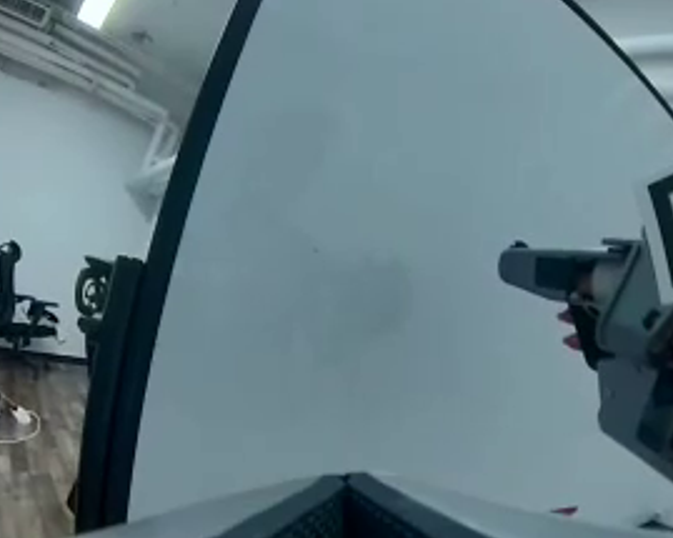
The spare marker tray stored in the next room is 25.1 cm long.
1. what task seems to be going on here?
Someone seems to be working at a large white board with a hand-held gripper.
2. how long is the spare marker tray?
25.1 cm
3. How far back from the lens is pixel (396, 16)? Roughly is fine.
353 millimeters
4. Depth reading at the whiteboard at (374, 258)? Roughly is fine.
334 millimeters
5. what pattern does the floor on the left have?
wood-grain planks
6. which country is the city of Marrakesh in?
Marrakesh is in Morocco.
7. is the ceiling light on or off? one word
On
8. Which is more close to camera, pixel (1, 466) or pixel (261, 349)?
pixel (261, 349)
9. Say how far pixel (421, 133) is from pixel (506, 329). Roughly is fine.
230 millimeters
